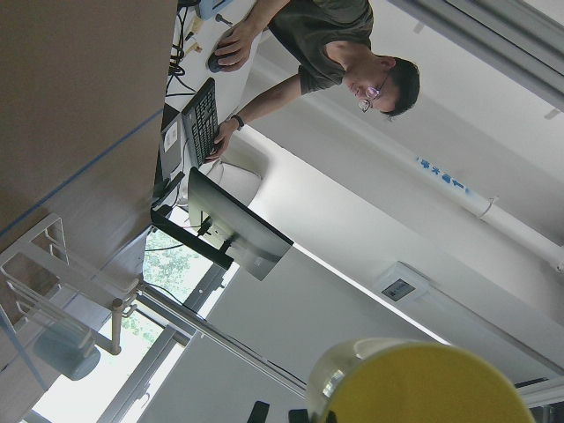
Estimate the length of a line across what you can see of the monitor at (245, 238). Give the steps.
True size ≈ 31.5 cm
Endpoints: (187, 195), (277, 262)
Size in the image = √((277 − 187)² + (262 − 195)²) = 112 px
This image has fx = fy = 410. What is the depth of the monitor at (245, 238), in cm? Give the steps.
Depth = focal length × true size / size in the image = 410 × 31.5 / 112 = 115.3 cm
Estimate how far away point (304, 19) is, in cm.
145.2
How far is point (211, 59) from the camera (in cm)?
107.5
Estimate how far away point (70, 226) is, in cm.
69.5
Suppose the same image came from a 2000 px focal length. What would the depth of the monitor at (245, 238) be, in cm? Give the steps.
Depth = focal length × true size / size in the image = 2000 × 31.5 / 112 = 562.5 cm
